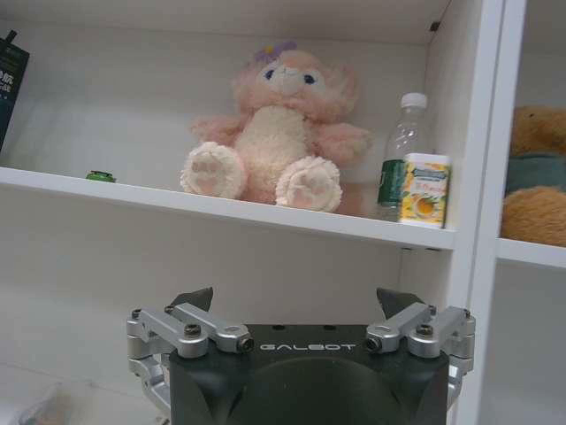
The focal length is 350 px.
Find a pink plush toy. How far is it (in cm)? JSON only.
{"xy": [278, 154], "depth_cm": 44.8}
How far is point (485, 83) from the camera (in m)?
0.330
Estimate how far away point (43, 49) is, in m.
0.692
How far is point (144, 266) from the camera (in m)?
0.622
